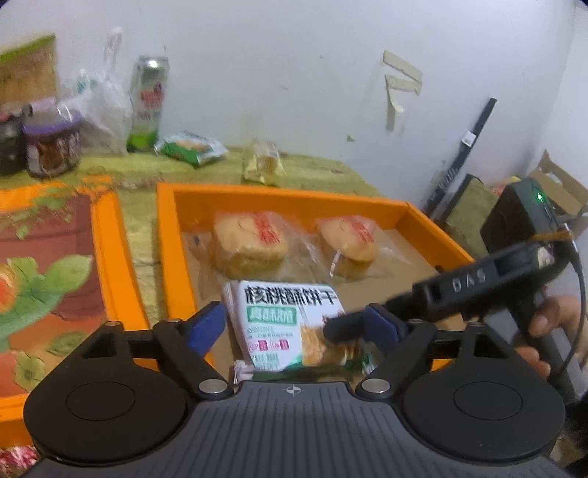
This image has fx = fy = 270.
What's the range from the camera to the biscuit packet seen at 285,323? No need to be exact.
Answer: 175 mm
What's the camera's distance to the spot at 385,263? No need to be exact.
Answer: 349 mm
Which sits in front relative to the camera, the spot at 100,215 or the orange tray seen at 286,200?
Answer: the spot at 100,215
